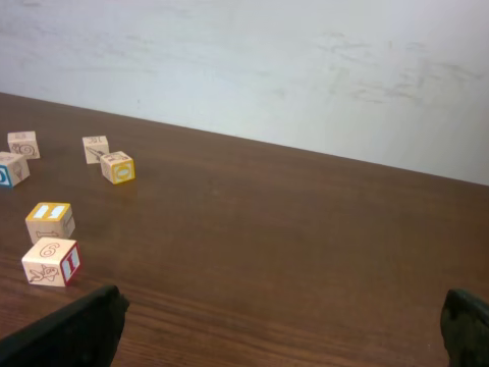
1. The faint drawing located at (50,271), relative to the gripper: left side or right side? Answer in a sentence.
With respect to the fingers, the faint drawing located at (50,271) is located on the left.
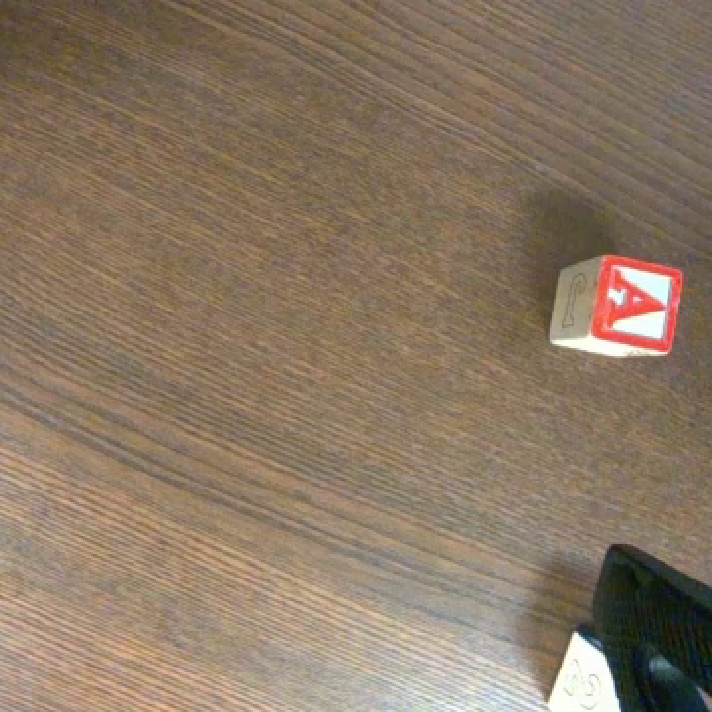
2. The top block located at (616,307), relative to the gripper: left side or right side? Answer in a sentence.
With respect to the fingers, the top block located at (616,307) is located on the right.
